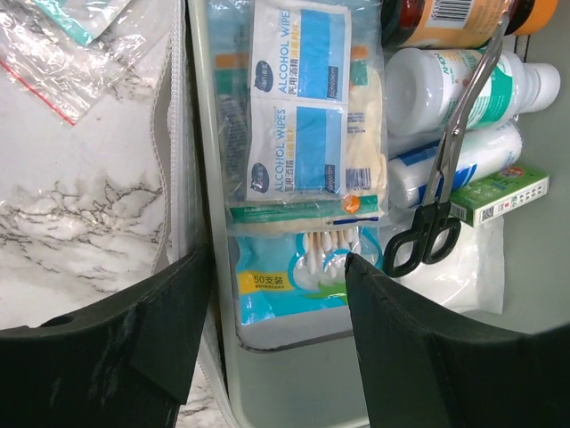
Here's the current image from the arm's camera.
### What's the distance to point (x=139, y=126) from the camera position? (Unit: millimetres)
188

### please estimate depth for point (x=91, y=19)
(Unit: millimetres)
169

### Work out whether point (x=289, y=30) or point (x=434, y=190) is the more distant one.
point (x=434, y=190)

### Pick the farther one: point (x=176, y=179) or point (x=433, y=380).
point (x=176, y=179)

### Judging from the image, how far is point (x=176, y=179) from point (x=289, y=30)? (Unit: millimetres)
99

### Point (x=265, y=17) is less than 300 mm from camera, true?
yes

